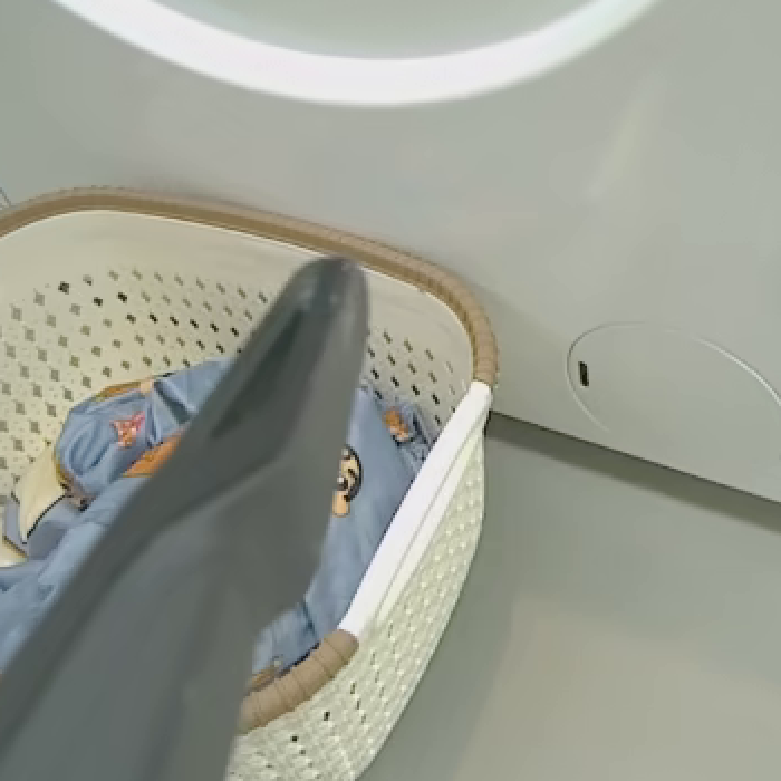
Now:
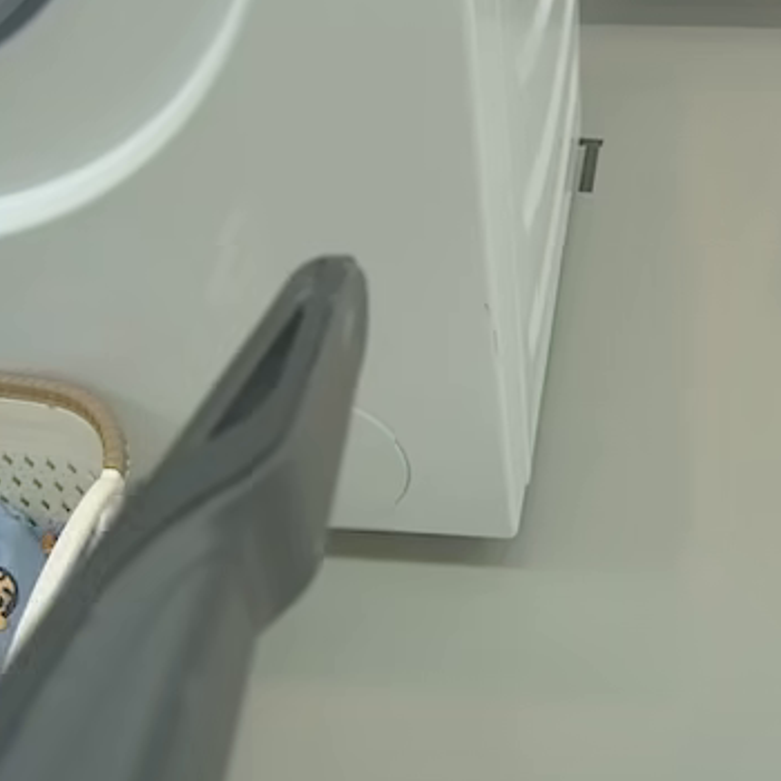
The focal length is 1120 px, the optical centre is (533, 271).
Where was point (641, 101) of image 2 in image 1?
out of view
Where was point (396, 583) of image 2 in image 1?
[737, 543]
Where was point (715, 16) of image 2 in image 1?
out of view
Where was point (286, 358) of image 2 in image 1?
on the gripper
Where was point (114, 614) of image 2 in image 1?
on the gripper
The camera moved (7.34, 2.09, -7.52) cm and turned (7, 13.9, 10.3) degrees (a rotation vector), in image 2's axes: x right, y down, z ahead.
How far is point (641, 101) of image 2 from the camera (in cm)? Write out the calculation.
In image 1: out of view, so can't triangulate
Depth by eye ~ 103.2 cm
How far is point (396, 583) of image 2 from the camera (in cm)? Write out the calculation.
In image 1: (737, 543)
Lens distortion: small
Without the rotation = (737, 543) rotated by (-7, -13.9, -10.3) degrees = (525, 668)
Shift in x = 525 - 396 = 129 px
Pixels from centre = 525 - 533 = -8 px
Depth = (focal length * move right - pixels from centre * move ahead) / shift = (1120 * 7.34 - (-8) * (-7.52)) / 129 = (8220.8 - 60.16) / 129 = 8160.64 / 129 = 63.3 cm
